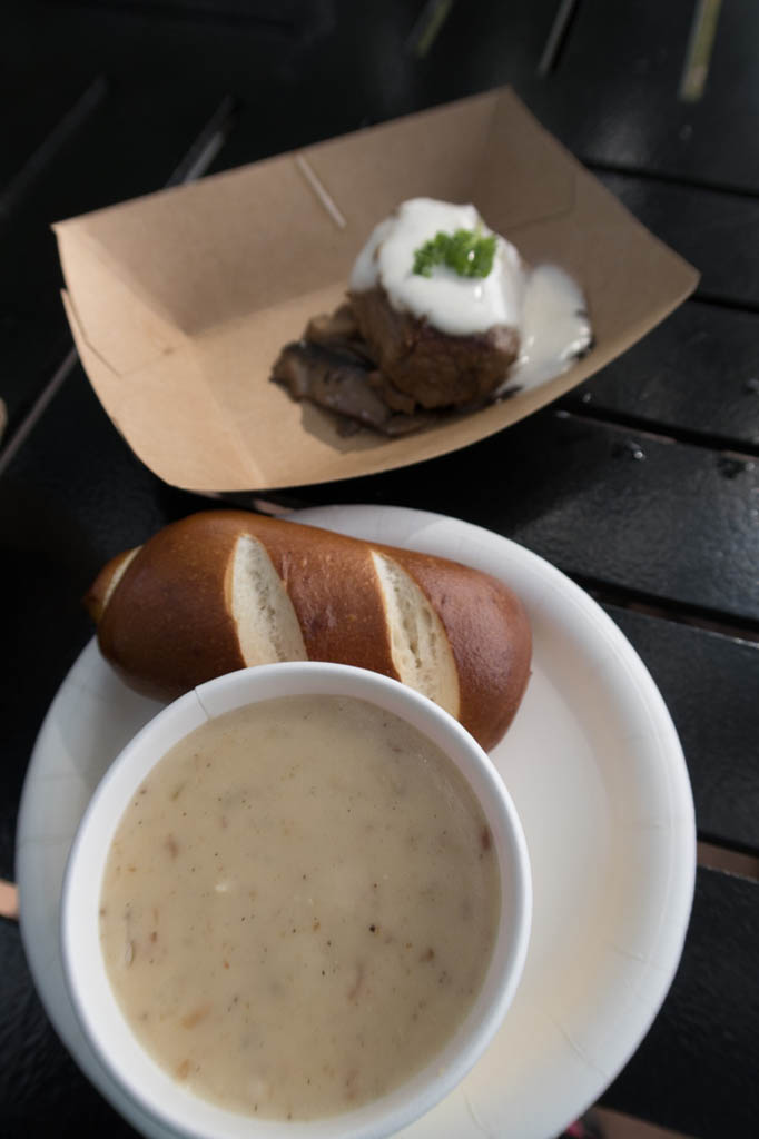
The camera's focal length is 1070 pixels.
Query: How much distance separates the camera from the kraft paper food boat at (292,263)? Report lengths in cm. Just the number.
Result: 36.6
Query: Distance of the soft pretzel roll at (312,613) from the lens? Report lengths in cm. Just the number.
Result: 26.0
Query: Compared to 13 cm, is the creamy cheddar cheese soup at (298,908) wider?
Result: Nope
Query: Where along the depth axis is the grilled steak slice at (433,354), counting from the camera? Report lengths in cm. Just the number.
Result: 32.8
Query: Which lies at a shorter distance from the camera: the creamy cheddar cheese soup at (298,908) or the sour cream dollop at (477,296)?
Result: creamy cheddar cheese soup
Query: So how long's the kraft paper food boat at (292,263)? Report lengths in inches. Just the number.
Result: 7.2
